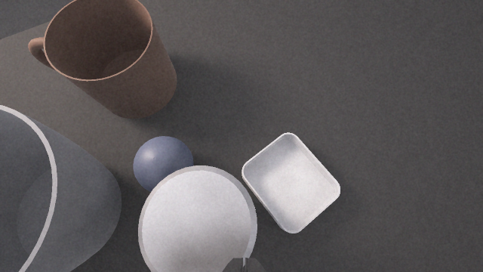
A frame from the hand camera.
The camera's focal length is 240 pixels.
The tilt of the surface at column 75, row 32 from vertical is 0°.
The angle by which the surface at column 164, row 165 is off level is 21°.
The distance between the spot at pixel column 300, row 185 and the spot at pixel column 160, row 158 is 5.8 in.
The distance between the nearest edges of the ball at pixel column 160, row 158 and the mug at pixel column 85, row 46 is 1.7 in.
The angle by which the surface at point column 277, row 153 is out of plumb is 90°.
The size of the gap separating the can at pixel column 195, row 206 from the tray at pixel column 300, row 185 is 0.4 in.
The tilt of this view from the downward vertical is 17°.
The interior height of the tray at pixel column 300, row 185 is 0.7 in.
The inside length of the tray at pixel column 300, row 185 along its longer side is 3.2 in.
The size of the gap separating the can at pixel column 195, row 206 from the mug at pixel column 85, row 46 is 4.1 in.
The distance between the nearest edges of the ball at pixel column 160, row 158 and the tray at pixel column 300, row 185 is 1.9 in.
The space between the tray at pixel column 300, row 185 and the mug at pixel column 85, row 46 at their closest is 4.7 in.
